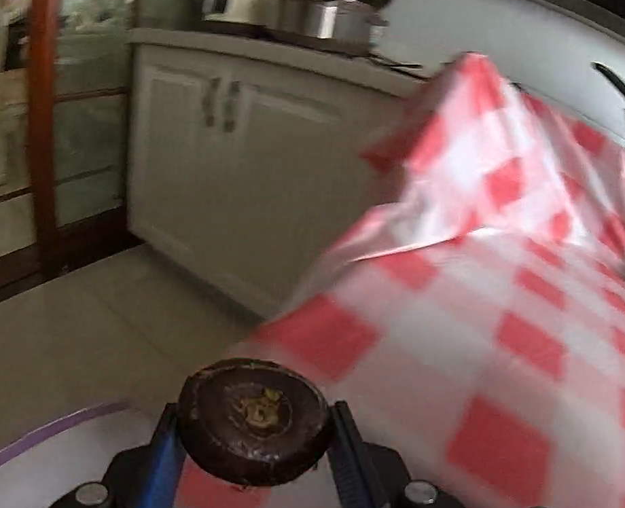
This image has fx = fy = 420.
Need to know if point column 321, row 66 is further from the camera than point column 425, row 449. yes
Tell me if point column 78, row 164 is nearer to the camera than 100 inches. yes
What is the depth value of point column 33, row 314 (inches)? 40.9 inches
What's the depth of point column 515, row 328 in this frame (inches)? 10.3 inches
What's the range from the camera to point column 522, row 226 (inches)? 18.2 inches
Tell me the distance from the viewpoint to point column 225, row 26. In inches, please. 45.8 inches
Find the real distance, not the image one, between point column 522, row 226 and point column 515, row 328. In inches, please. 9.7 inches
What is the Euclidean distance between point column 78, row 164 and point column 33, row 314 (inches)? 20.9 inches
